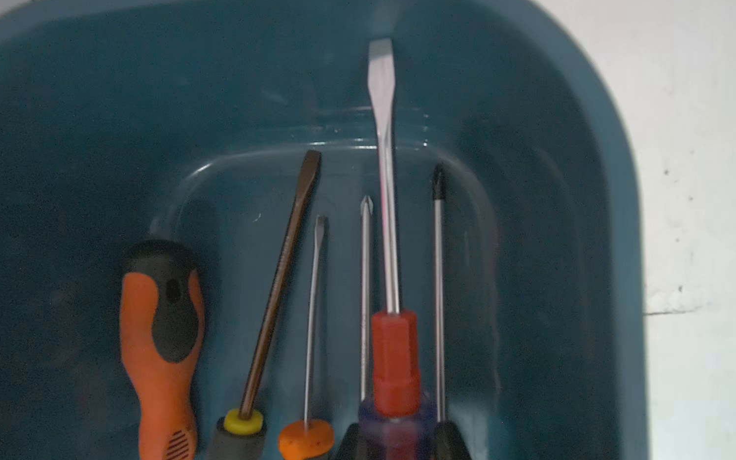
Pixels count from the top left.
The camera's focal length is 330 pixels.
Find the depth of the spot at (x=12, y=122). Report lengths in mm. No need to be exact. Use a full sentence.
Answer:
The photo places the spot at (x=12, y=122) at a depth of 90 millimetres.
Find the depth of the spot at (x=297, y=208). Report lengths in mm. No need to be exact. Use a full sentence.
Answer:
The photo places the spot at (x=297, y=208) at a depth of 128 millimetres.
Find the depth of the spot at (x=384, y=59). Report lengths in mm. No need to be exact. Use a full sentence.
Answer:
The photo places the spot at (x=384, y=59) at a depth of 79 millimetres.
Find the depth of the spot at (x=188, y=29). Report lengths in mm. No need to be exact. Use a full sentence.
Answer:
The photo places the spot at (x=188, y=29) at a depth of 80 millimetres.
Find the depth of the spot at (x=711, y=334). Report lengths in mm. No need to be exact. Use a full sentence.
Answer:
The photo places the spot at (x=711, y=334) at a depth of 111 millimetres.
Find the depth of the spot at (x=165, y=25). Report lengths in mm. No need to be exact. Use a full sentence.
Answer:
The photo places the spot at (x=165, y=25) at a depth of 78 millimetres.
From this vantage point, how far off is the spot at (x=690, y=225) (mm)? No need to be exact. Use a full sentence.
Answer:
The depth of the spot at (x=690, y=225) is 113 millimetres.
